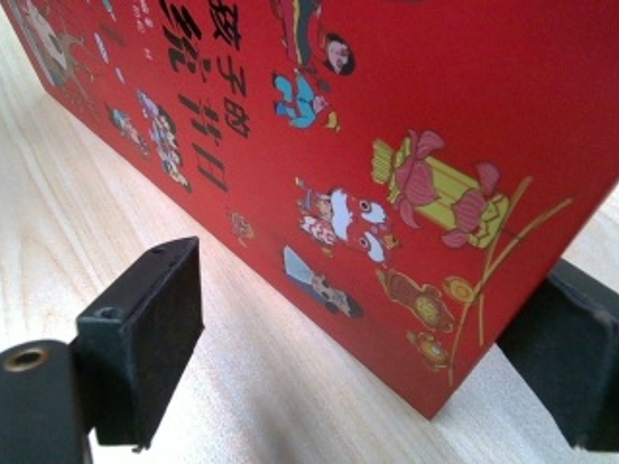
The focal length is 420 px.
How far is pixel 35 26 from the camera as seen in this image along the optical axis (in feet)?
0.568

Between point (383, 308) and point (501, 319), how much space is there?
2.9 centimetres

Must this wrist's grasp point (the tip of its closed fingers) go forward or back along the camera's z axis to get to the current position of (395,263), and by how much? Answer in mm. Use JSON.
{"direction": "back", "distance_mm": 32}

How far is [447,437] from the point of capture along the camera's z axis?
11.9cm

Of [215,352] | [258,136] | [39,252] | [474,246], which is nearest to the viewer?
[474,246]

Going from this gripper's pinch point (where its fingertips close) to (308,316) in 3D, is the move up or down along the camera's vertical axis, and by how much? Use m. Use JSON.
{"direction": "down", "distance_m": 0.022}

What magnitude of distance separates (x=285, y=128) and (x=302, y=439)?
3.48 inches

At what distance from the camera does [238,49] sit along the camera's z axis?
75 millimetres

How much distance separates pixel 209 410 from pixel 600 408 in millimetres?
99

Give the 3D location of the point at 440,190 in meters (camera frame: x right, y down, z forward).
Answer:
(0.019, -0.006, 0.061)

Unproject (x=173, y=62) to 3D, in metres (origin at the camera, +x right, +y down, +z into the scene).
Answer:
(-0.031, -0.038, 0.094)

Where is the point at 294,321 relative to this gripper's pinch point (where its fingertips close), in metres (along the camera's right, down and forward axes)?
(-0.012, 0.024, 0.029)

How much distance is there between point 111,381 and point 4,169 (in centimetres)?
17.6

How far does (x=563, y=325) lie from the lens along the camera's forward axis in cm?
7.0

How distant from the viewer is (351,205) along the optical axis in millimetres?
79

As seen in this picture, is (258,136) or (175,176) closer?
(258,136)

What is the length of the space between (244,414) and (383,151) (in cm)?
9.4

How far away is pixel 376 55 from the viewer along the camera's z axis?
55 mm

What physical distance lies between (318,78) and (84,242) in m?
0.136

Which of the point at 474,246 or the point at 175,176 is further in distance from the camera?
the point at 175,176

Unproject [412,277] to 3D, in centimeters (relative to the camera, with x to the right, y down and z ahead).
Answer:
(1.9, 0.9, 7.9)

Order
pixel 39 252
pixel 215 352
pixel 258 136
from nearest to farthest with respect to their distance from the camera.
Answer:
1. pixel 258 136
2. pixel 215 352
3. pixel 39 252

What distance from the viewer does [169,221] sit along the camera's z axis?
0.553 ft

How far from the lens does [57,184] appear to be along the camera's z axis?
0.183 metres

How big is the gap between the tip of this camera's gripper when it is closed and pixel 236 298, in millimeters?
50

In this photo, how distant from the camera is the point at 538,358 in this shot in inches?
3.01

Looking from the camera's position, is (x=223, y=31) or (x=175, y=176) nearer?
(x=223, y=31)
